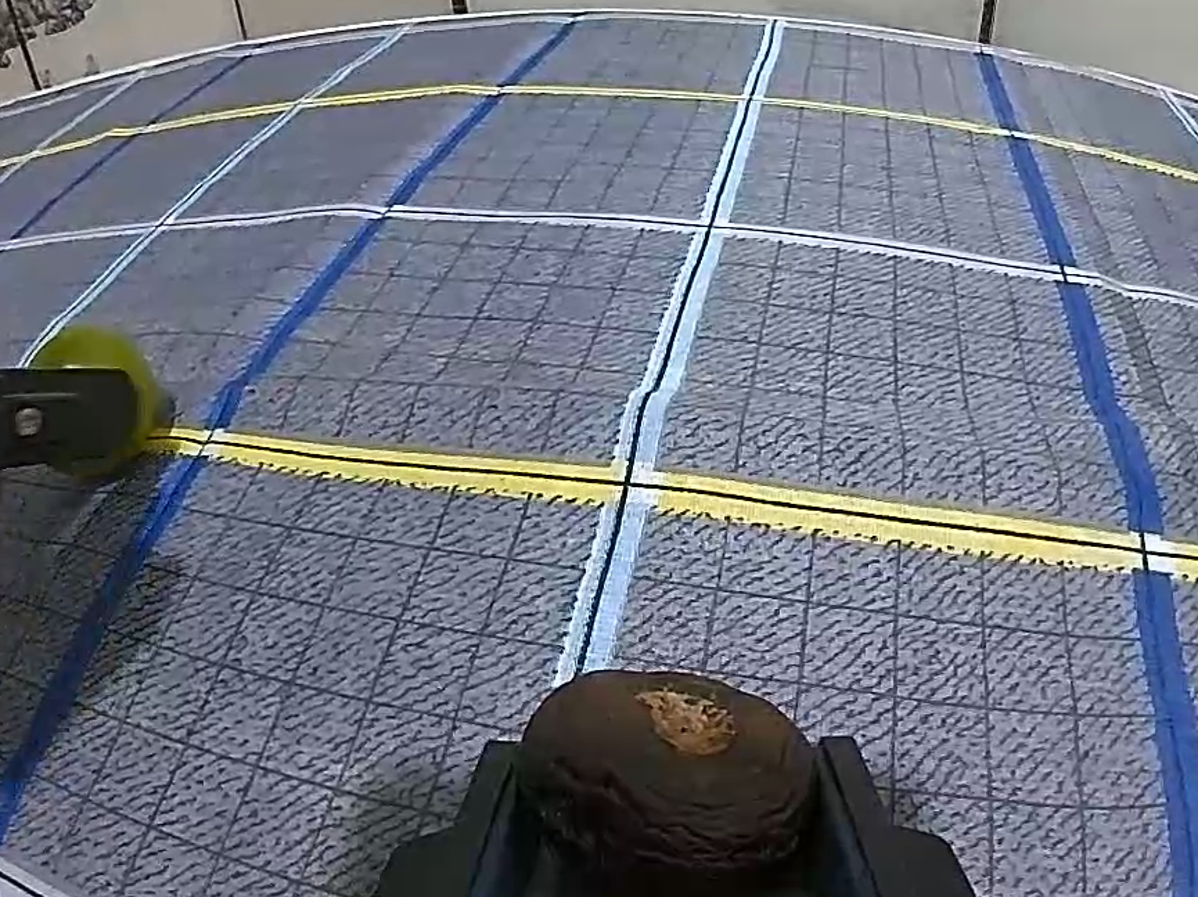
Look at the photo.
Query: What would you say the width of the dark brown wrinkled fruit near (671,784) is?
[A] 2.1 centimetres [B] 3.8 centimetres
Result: B
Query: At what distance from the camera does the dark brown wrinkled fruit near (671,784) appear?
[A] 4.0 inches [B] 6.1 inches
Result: A
